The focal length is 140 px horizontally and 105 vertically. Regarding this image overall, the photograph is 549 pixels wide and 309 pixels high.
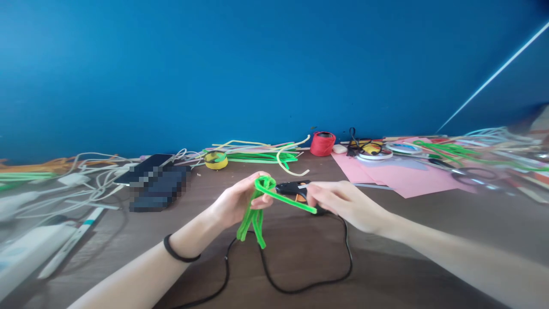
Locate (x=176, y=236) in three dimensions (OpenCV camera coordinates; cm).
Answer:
(-12.2, 14.0, 17.8)

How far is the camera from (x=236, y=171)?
407 millimetres

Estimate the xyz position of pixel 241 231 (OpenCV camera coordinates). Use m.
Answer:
(-0.043, 0.154, 0.208)

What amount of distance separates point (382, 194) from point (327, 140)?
0.722ft

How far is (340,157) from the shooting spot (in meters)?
0.442

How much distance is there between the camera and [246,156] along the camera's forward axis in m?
0.452

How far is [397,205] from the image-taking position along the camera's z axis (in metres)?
0.285

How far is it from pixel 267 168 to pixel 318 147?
0.606ft

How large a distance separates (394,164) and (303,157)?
25.6 cm

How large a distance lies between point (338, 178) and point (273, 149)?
0.219 m

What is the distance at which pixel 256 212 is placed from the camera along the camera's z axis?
0.208 m

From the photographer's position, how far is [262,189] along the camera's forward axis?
0.171m

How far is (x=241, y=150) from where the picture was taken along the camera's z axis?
0.454 metres

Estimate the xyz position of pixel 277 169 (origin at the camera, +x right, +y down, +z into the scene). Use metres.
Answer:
(0.024, 0.053, 0.402)

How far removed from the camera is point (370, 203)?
0.522ft

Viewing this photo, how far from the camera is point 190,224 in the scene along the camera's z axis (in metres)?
0.187

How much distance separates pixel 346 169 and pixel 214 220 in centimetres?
35.9
